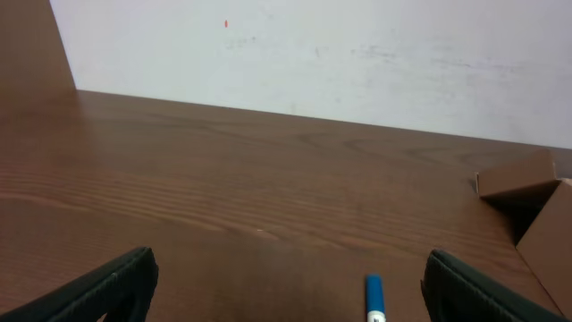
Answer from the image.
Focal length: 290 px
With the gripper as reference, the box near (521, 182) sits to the right.
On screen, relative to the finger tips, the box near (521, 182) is higher.
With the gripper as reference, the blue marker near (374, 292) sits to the right.
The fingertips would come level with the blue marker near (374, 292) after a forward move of 11.6cm.
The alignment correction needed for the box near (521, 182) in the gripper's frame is 27.9cm to the right and 10.1cm down.
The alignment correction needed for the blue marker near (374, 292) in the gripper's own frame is 8.0cm to the right and 15.3cm down.
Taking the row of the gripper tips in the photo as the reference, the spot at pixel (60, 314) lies below it.
